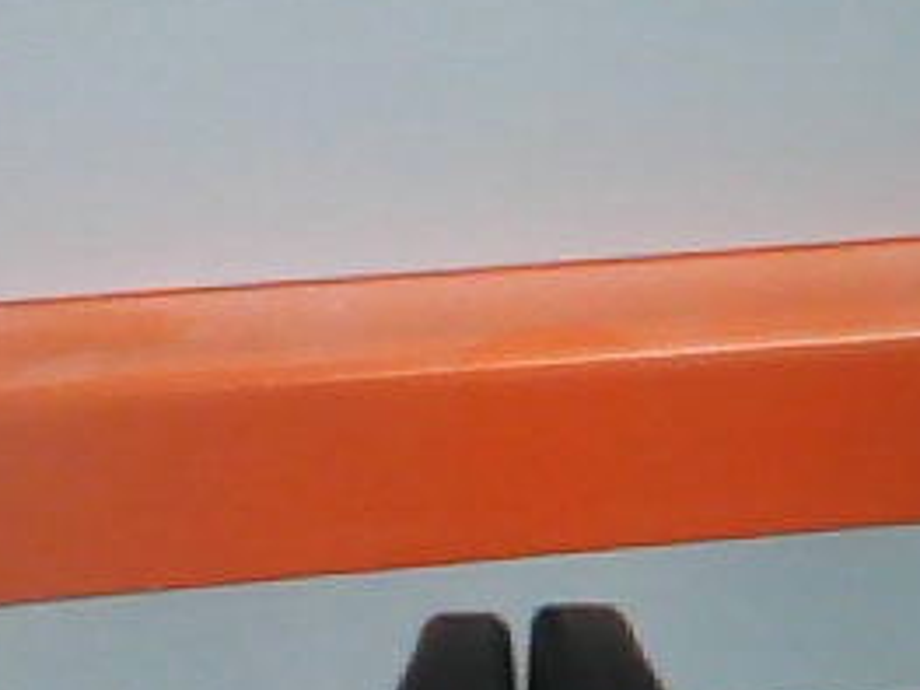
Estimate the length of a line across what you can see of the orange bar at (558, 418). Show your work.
Physical span ≈ 3.0 cm
Opposite edges: (547, 266), (569, 549)
Span in the image = √((569 - 547)² + (549 - 266)²) = 284 px
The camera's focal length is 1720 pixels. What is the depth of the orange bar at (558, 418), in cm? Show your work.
Depth = focal length × physical span / span in the image = 1720 × 3.0 / 284 = 18.2 cm
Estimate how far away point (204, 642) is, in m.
0.196
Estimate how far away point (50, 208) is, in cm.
17.6
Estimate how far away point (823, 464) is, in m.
0.176
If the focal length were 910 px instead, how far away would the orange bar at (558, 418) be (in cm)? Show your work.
Depth = focal length × physical span / span in the image = 910 × 3.0 / 284 = 9.6 cm
